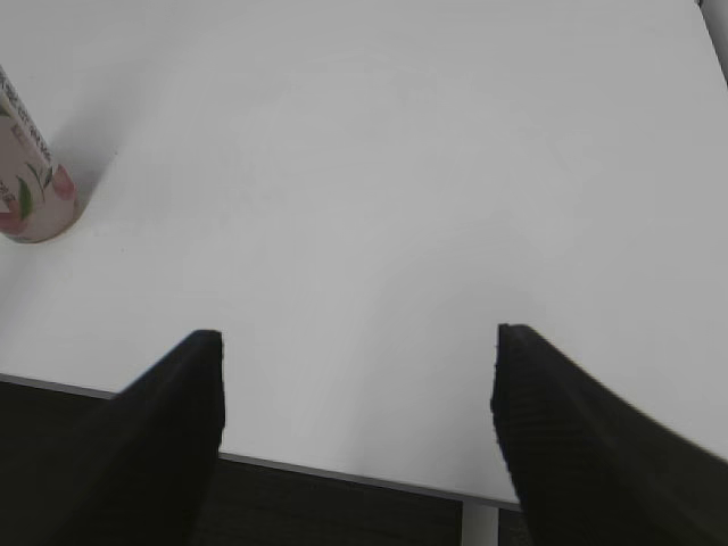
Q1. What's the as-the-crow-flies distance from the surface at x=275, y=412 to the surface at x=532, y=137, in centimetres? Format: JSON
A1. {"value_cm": 32.0}

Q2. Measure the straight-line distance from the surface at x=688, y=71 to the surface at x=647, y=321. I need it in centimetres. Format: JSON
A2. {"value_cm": 30.1}

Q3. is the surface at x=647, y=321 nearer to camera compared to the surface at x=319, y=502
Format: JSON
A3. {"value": true}

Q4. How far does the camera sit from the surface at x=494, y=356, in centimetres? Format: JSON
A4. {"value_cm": 37.1}

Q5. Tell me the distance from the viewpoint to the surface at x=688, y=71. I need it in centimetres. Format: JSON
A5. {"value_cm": 54.8}

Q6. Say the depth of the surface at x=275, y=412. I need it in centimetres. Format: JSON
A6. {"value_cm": 34.8}

